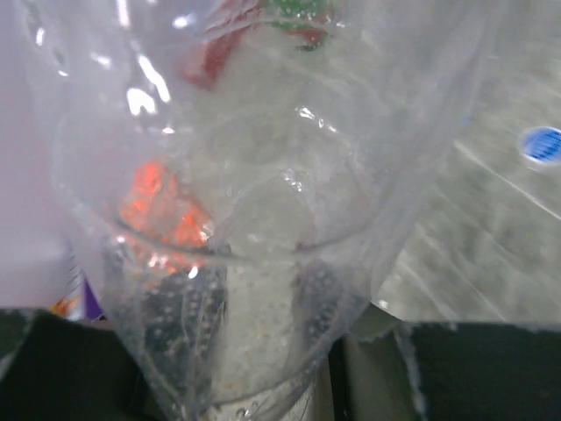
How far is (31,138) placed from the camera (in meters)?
0.47

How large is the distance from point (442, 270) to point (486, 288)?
33mm

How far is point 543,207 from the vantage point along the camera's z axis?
0.25 metres

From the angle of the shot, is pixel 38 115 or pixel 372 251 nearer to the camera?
pixel 372 251

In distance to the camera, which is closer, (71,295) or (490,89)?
(490,89)

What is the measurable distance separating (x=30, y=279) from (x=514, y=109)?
2.181 ft

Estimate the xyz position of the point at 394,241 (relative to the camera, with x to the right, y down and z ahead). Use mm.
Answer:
(101, 25, 301)

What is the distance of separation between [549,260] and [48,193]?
601mm

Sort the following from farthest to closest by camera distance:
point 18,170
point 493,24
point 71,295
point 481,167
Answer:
point 71,295 → point 18,170 → point 493,24 → point 481,167

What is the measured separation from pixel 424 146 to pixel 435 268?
4.33 inches

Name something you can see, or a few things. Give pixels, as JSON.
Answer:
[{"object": "bottle", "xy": [237, 202]}]

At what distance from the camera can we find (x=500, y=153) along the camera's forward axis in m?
0.28

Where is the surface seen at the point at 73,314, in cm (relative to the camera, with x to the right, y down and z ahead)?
(-30.5, 15.1, 50.3)

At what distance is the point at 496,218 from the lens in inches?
10.47

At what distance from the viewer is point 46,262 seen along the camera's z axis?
1.770 feet

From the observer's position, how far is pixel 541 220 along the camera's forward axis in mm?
249

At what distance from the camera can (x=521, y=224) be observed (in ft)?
0.84

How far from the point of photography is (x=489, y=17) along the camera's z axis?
319 mm
